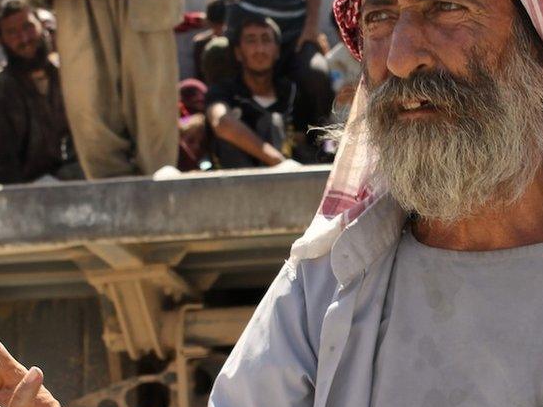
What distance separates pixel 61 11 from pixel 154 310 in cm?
119

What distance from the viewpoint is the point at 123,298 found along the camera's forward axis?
4728mm

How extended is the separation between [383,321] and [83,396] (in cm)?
334

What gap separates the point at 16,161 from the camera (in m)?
4.98

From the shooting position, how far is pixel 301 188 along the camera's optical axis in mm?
4161

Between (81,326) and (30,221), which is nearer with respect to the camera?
(30,221)

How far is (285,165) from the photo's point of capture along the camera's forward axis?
4330 millimetres

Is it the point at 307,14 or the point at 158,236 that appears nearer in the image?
the point at 158,236

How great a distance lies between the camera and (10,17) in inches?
212

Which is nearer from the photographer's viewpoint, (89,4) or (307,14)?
(89,4)

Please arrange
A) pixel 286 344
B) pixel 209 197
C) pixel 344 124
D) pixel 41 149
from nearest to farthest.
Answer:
pixel 286 344 < pixel 344 124 < pixel 209 197 < pixel 41 149

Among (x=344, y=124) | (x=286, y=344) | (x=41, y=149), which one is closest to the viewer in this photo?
(x=286, y=344)

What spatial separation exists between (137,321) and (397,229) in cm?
278

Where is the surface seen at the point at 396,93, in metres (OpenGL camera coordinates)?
(0.22, 0.19, -2.15)

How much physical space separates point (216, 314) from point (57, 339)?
0.79m

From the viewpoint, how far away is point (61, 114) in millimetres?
5218

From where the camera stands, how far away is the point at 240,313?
485cm

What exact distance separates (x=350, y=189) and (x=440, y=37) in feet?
1.08

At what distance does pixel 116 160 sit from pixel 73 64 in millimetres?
428

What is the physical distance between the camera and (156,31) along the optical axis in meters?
4.69

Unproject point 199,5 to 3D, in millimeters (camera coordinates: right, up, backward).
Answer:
(-407, 1120, -7087)

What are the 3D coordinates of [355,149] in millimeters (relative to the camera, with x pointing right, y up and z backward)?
(156, 100, -2321)

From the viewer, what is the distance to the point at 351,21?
8.03ft
